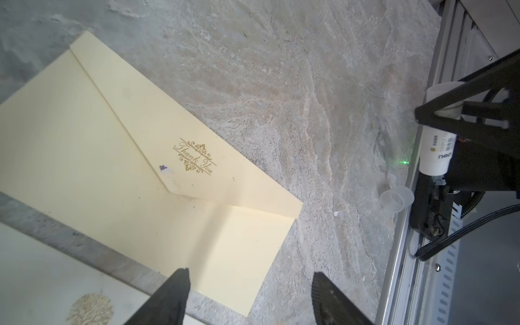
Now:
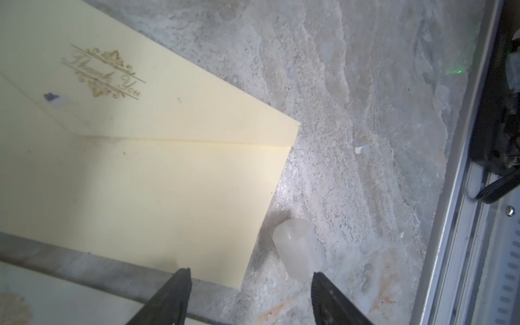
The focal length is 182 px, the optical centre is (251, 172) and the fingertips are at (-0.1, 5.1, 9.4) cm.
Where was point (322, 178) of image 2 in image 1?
[311, 231]
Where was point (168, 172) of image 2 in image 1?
[217, 222]
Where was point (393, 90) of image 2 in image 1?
[360, 175]
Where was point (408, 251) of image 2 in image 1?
[368, 292]
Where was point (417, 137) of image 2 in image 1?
[375, 208]
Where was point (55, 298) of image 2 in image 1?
[126, 302]
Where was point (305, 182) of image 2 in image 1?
[300, 233]
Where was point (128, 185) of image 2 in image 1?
[192, 229]
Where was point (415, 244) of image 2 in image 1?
[372, 287]
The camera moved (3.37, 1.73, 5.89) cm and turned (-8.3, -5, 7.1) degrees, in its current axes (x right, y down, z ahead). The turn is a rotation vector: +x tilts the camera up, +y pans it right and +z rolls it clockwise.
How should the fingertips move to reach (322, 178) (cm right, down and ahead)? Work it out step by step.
Match in image 1: (311, 231)
Lens distortion: small, but non-square pixels can throw off triangulation
Estimated depth ≈ 13.6 cm
Right of the camera = (x − centre x) × depth / focal length = (322 − 251) × 13.6 / 182 = 5.3 cm
Down from the camera = (y − centre y) × depth / focal length = (178 − 172) × 13.6 / 182 = 0.4 cm
Offset = (right, down, depth) − fingertips = (5.3, 0.4, 13.6) − (-0.1, 5.1, 9.4) = (5.4, -4.7, 4.2) cm
Between the fingers? no
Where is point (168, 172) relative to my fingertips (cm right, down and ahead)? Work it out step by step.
Match in image 1: (217, 222)
Lens distortion: small
Corrected for the turn = (217, 222) rotated by (8.3, 5, -7.1) degrees = (239, 197)
Parallax in x = 239 − 168 = 71 px
Pixels from centre = 239 − 251 = -12 px
Depth = (focal length × move right − pixels from centre × move ahead) / parallax = (182 × 3.37 − (-12) × 5.89) / 71 = (613.34 − (-70.68)) / 71 = 684.02 / 71 = 9.6 cm
Right of the camera = (x − centre x) × depth / focal length = (168 − 251) × 9.6 / 182 = -4.4 cm
Down from the camera = (y − centre y) × depth / focal length = (172 − 172) × 9.6 / 182 = 0.0 cm
Offset = (right, down, depth) − fingertips = (-4.4, 0.0, 9.6) − (-0.1, 5.1, 9.4) = (-4.3, -5.1, 0.2) cm
Between the fingers? no
